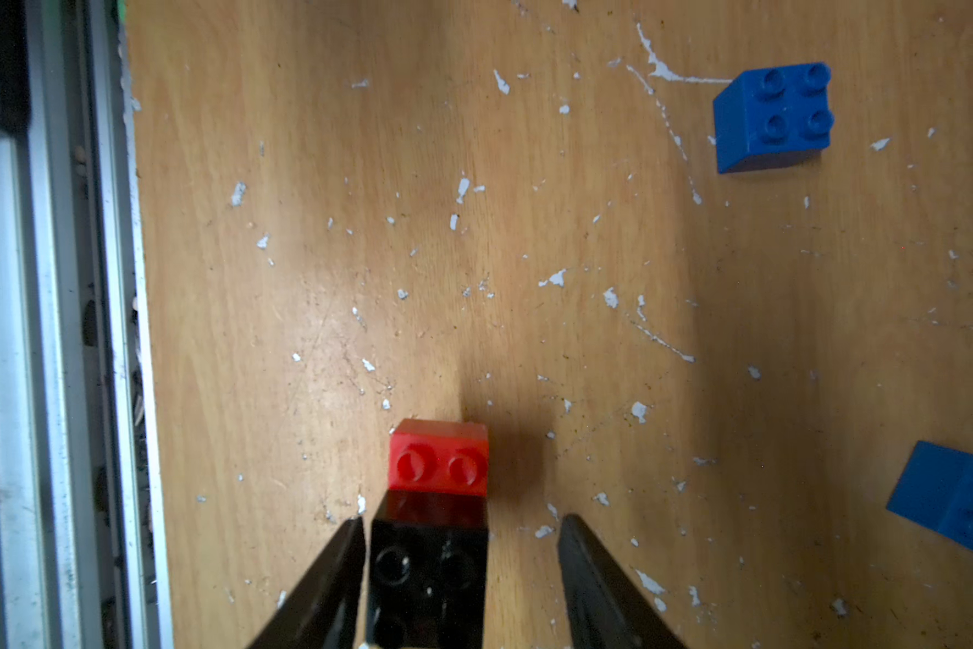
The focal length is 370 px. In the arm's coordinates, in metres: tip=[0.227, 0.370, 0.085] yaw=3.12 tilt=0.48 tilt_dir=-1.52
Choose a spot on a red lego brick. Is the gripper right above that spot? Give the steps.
Red lego brick: pixel (438, 462)
Spot straight below the gripper: (454, 538)
Error right in the picture: about -0.005 m
Error up in the picture: about 0.014 m
Picture right, in the arm's axes = (cos(yaw), sin(yaw)) = (cos(3.12), sin(3.12)) = (-1.000, 0.022)
Picture up, in the arm's axes = (-sin(yaw), cos(yaw)) = (-0.022, -1.000)
Move = error right * picture right + error up * picture up = -0.005 * (-1.000, 0.022) + 0.014 * (-0.022, -1.000) = (0.005, -0.014) m
New position = tip + move = (0.227, 0.370) + (0.005, -0.014) = (0.232, 0.356) m
Distance to move = sqrt(0.005^2 + (-0.014)^2) = 0.015 m
Lined up (within 0.02 m)? 0.015 < 0.02, so yes
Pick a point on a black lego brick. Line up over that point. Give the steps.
Black lego brick: pixel (429, 577)
Spot straight below the gripper: (454, 538)
Error right in the picture: about -0.006 m
Error up in the picture: about -0.005 m
Picture right, in the arm's axes = (cos(yaw), sin(yaw)) = (cos(3.12), sin(3.12)) = (-1.000, 0.022)
Picture up, in the arm's axes = (-sin(yaw), cos(yaw)) = (-0.022, -1.000)
Move = error right * picture right + error up * picture up = -0.006 * (-1.000, 0.022) + (-0.005) * (-0.022, -1.000) = (0.006, 0.005) m
New position = tip + move = (0.227, 0.370) + (0.006, 0.005) = (0.233, 0.375) m
Distance to move = sqrt(0.006^2 + 0.005^2) = 0.008 m
Lined up before moving (within 0.02 m)? 0.008 < 0.02, so yes
